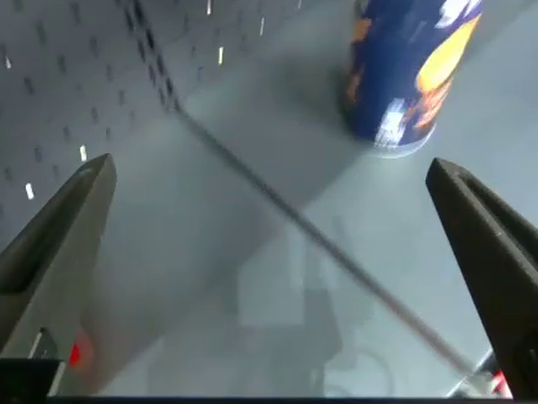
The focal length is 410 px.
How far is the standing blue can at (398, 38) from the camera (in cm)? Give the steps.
Physical span: about 6.6 cm
Endpoints: (355, 20), (458, 64)
Span in the image = sqrt((458 - 355)^2 + (64 - 20)^2) = 112 px
Distance = focal length * physical span / span in the image = 410 * 6.6 / 112 = 24.2 cm
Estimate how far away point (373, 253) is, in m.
0.263
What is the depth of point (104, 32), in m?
0.287
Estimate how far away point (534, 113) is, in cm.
29.8
